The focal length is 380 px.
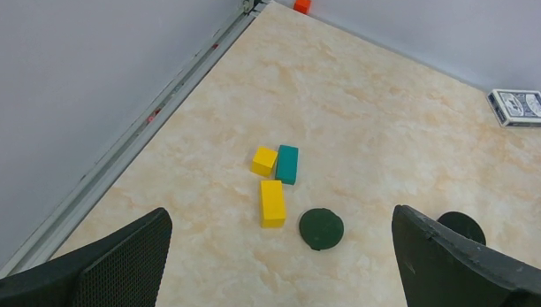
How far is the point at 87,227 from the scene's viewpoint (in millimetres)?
414

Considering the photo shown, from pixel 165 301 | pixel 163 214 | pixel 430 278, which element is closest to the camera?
pixel 430 278

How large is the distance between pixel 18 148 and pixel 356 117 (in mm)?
420

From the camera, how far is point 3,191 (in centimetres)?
38.5

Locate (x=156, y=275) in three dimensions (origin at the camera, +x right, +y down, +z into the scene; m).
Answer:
(-0.039, 0.042, 0.130)

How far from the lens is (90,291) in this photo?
0.09 m

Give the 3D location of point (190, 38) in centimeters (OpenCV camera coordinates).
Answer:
(-12.6, -18.0, 60.9)

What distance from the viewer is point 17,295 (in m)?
0.07

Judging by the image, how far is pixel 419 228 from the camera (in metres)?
0.12

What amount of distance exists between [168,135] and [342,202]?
23.8 cm

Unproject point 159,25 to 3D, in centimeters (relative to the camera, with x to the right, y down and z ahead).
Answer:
(-14.8, -17.1, 51.7)

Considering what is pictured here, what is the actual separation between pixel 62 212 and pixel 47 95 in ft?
0.50

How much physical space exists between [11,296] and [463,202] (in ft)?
1.75

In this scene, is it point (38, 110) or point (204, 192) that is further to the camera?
point (204, 192)

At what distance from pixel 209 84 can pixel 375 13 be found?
1.062 feet

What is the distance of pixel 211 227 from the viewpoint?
1.423ft

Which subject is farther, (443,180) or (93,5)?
(443,180)

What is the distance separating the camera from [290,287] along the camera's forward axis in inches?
16.05

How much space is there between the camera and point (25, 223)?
1.413 feet

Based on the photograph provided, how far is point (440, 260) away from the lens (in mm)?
101

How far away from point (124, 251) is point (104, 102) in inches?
16.46

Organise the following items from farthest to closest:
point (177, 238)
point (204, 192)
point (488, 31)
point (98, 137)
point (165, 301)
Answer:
point (488, 31), point (98, 137), point (204, 192), point (177, 238), point (165, 301)
